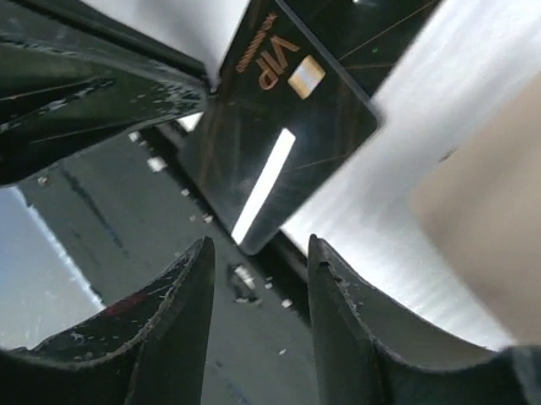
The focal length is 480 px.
Prompt: Is the tool tip left of the dark card at (295, 116)?
a: Yes b: No
Response: a

Prompt: gripper pushed 0.92 inches where it points... still short of the dark card at (295, 116)?
a: No b: Yes
Response: b

